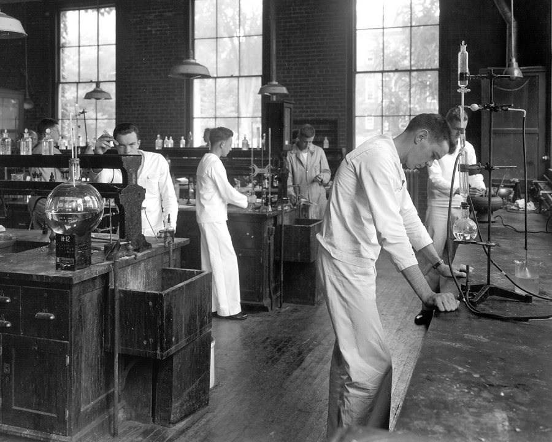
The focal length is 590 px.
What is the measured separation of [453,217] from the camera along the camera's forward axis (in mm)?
4539

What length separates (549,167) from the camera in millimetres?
8742

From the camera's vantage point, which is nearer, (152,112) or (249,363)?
(249,363)

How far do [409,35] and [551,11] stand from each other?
7.70 ft

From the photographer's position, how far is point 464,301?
2311 mm

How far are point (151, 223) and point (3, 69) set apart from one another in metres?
9.19

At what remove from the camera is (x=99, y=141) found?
5312 millimetres

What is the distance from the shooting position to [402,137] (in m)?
2.55

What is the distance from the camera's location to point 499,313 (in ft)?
7.22

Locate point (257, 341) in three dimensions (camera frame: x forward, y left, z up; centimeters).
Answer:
(444, 14, -90)

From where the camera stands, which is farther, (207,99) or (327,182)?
(207,99)

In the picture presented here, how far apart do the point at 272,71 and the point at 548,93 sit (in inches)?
159

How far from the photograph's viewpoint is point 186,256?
566cm

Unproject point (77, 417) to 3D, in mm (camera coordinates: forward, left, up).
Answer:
(2668, 895, -884)

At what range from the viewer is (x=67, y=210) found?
264 cm

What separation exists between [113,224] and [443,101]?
19.9ft

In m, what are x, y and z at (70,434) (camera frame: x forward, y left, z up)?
(2.63, 0.91, -0.95)

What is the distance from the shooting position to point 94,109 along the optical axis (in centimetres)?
1138

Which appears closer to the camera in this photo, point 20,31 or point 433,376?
point 433,376

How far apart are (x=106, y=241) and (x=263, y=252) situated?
6.89ft

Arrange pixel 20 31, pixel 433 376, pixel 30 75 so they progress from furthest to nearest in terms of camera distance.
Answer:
pixel 30 75 > pixel 20 31 > pixel 433 376

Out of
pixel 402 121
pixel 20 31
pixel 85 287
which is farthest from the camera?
pixel 402 121

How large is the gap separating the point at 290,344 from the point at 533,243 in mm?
1841
